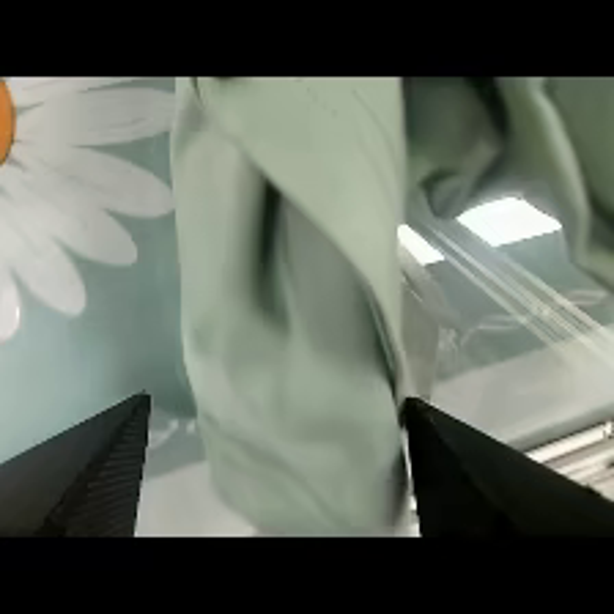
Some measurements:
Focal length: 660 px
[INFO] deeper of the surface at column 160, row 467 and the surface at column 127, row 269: the surface at column 160, row 467
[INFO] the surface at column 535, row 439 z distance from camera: 29.7 centimeters
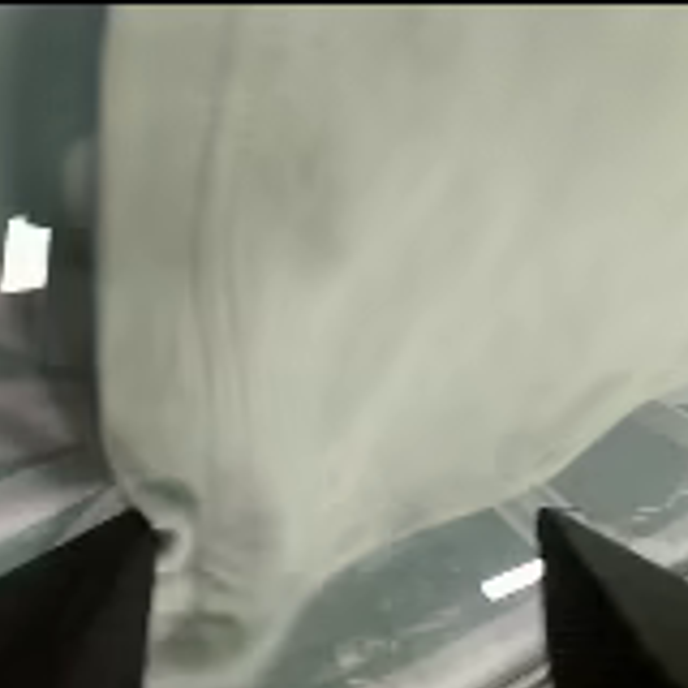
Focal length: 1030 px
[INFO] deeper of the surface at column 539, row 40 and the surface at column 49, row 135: the surface at column 539, row 40
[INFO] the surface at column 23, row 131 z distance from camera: 12.4 centimeters
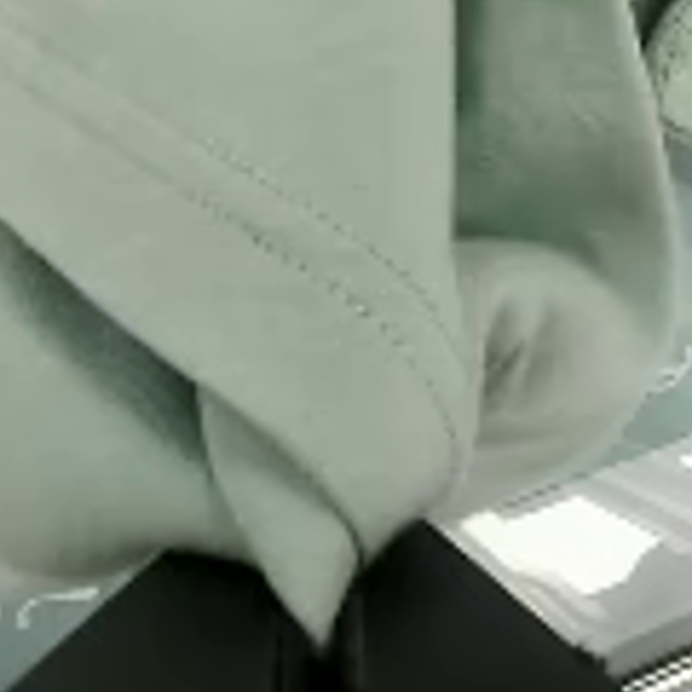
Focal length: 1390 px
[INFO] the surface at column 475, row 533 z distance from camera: 32.5 centimeters
